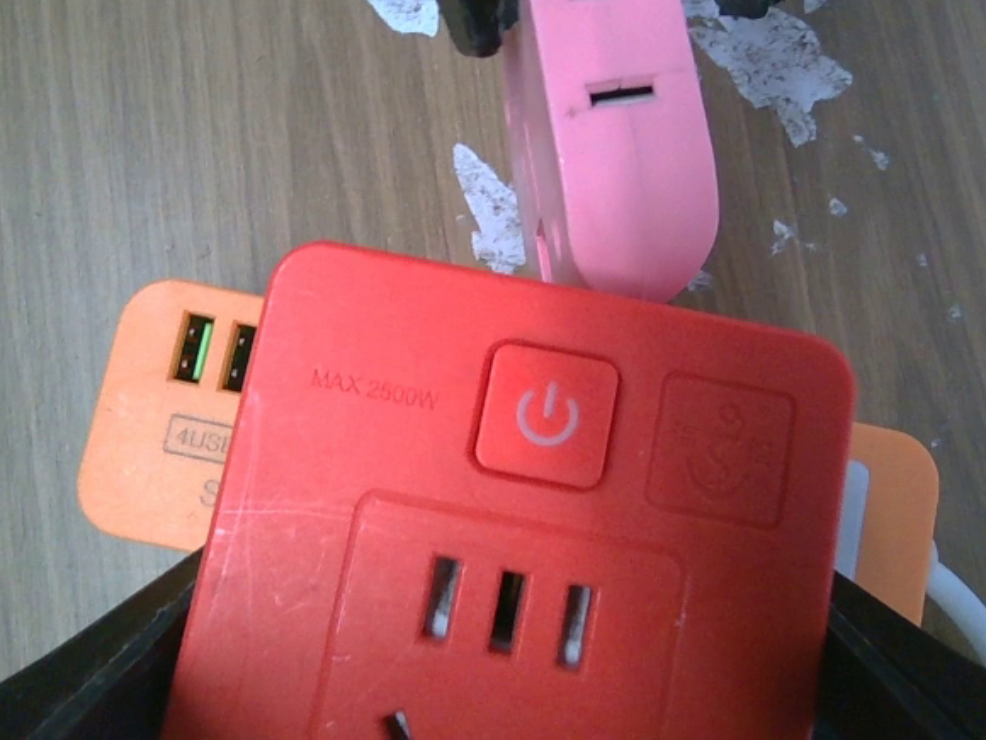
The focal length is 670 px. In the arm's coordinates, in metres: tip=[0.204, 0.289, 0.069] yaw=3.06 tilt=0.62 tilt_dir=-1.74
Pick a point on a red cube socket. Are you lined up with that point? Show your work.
Red cube socket: at (526, 509)
Where the gripper would land, going straight down: (488, 563)
Gap right in the image ≈ 0.001 m
Gap up in the image ≈ 0.011 m
Image right, in the arm's axes = (cos(yaw), sin(yaw)) = (cos(3.06), sin(3.06)) = (-0.997, 0.082)
Image up, in the arm's axes = (-sin(yaw), cos(yaw)) = (-0.082, -0.997)
Move = gap right × image right + gap up × image up = 0.001 × (-0.997, 0.082) + 0.011 × (-0.082, -0.997) = (-0.002, -0.011) m
Goal = tip + move = (0.204, 0.289) + (-0.002, -0.011) = (0.202, 0.278) m
Length of the move = √((-0.002)² + (-0.011)²) = 0.011 m
Lined up (within 0.02 m)? 0.011 < 0.02, so yes
